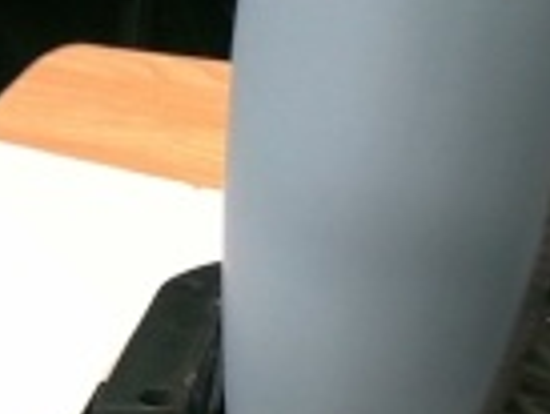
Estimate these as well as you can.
Prompt: What is the depth value of the spot at pixel (218,106) in centimeters? Digits only.
Response: 43.6

Prompt: the spot at pixel (158,154) vs the spot at pixel (130,311), which is further away
Response: spot at pixel (158,154)

Prompt: the spot at pixel (22,94) vs the spot at pixel (178,126), which is further away
Response: spot at pixel (22,94)

Prompt: Compared with the spot at pixel (106,279), is the spot at pixel (98,34) closer to the camera?
Response: No

